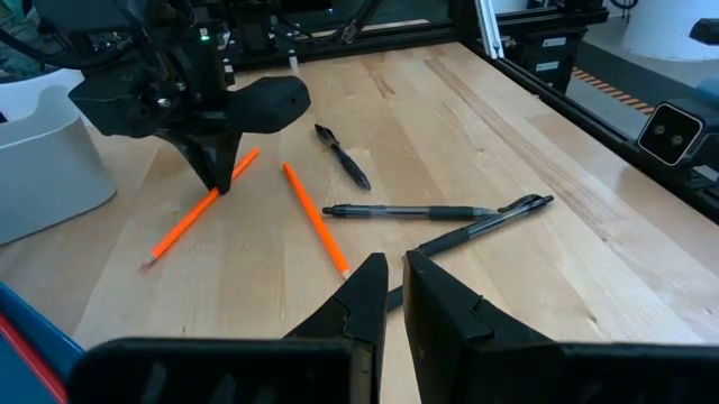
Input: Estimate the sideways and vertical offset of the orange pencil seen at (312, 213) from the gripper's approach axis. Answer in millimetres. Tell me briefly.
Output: Go 53 mm left and 56 mm down.
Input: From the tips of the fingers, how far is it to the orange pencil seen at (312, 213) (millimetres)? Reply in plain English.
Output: Straight-line range from the fingertips to the orange pencil seen at (312, 213): 205 mm.
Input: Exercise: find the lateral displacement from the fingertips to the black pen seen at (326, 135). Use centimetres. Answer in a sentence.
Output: Relative to the jaws, the side-to-side position of the black pen seen at (326, 135) is 5.2 cm left.
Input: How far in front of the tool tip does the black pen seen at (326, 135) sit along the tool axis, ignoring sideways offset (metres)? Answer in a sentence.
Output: The gripper's remaining advance to be level with the black pen seen at (326, 135) is 0.309 m.
